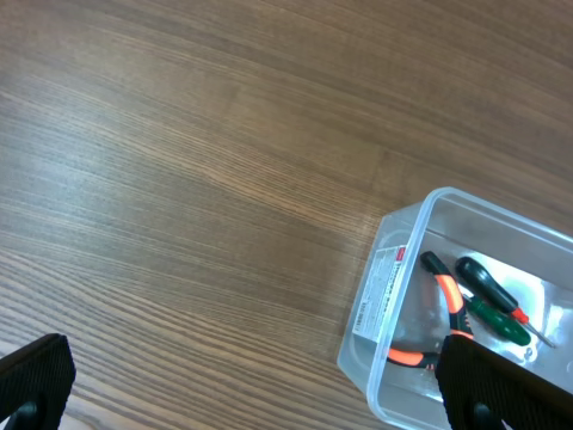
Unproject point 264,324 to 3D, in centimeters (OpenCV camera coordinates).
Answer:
(-2.1, 10.3, 36.5)

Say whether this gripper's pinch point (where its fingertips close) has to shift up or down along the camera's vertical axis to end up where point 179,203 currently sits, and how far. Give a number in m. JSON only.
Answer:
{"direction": "up", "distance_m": 0.045}

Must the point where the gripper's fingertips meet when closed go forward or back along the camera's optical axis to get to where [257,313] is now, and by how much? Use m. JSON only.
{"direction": "forward", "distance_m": 0.270}

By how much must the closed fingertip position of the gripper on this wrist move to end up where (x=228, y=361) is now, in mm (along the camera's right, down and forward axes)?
(-46, 101, 259)

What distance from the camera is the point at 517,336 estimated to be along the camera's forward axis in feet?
1.318

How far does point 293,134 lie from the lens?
39.3cm

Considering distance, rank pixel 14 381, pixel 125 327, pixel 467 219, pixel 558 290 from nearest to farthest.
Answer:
pixel 14 381
pixel 125 327
pixel 467 219
pixel 558 290

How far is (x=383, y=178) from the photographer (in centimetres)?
41.1

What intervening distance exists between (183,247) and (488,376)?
308 mm

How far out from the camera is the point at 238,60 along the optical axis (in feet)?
1.278

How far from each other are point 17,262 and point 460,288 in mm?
423

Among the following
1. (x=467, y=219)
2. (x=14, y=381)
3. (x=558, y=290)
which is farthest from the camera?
(x=558, y=290)

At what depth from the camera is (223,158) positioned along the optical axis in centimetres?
37.4

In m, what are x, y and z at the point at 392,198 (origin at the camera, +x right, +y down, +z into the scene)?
(0.109, -0.017, 0.411)

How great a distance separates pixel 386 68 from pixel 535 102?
7.36 inches

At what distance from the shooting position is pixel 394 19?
0.437 m

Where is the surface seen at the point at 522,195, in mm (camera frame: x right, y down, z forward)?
(262, -22, 449)

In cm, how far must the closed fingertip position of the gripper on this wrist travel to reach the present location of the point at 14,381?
5.1

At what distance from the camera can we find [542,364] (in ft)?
1.411

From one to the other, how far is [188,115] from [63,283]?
192 millimetres

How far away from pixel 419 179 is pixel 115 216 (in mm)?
309

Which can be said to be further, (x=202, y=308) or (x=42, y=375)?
(x=202, y=308)

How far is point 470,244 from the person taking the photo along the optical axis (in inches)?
16.73

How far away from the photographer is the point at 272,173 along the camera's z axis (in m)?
0.384

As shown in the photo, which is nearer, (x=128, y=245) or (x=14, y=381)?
(x=14, y=381)

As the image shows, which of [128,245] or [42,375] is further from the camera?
[128,245]

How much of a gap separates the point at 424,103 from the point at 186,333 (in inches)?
13.54
